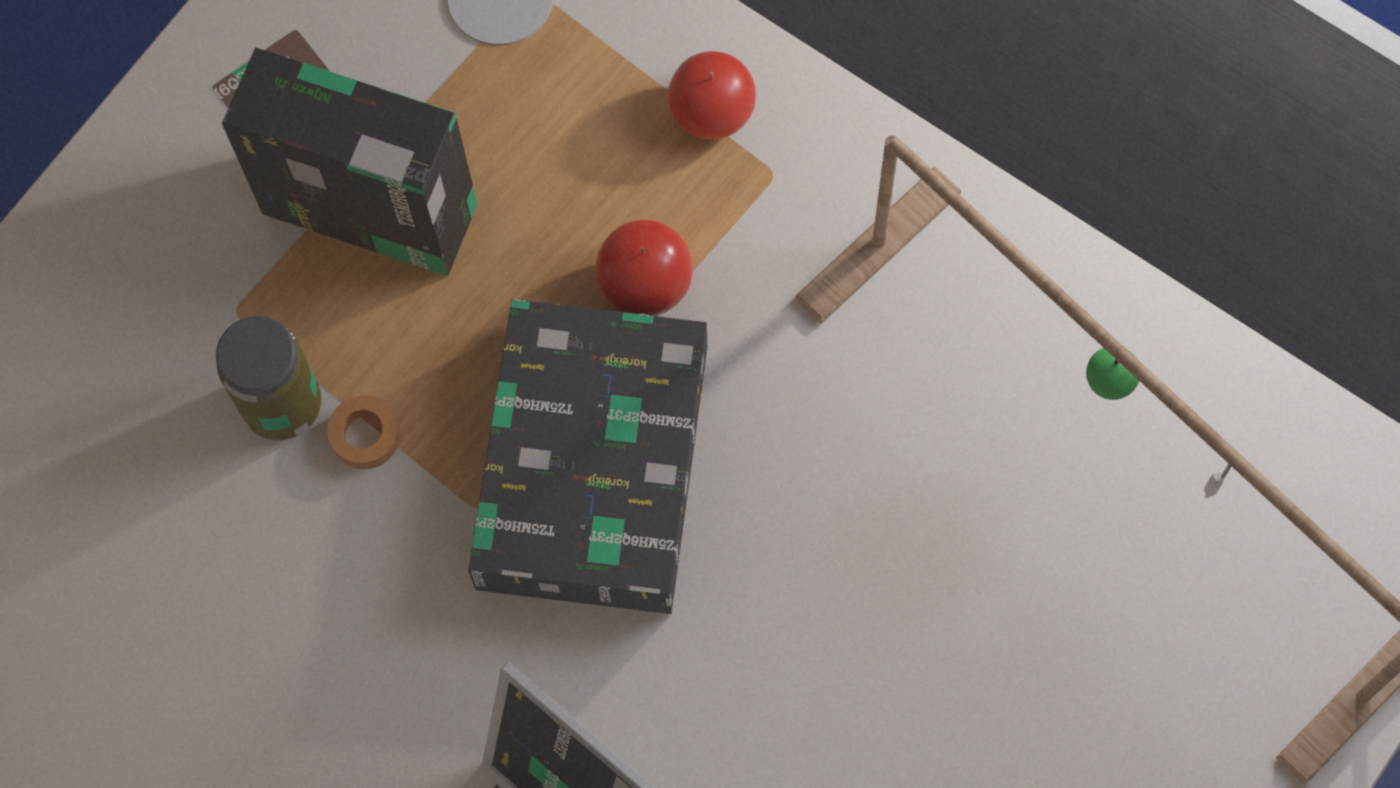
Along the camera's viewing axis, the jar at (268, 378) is 6.8 feet out.
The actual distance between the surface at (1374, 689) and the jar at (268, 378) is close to 2.8 feet.
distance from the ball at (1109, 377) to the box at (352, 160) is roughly 1.9 feet
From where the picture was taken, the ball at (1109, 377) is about 6.5 feet away.
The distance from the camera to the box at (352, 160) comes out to 6.7 feet.
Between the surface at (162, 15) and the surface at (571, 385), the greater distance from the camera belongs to the surface at (162, 15).
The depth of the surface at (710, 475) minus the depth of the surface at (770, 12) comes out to -1.9 feet.
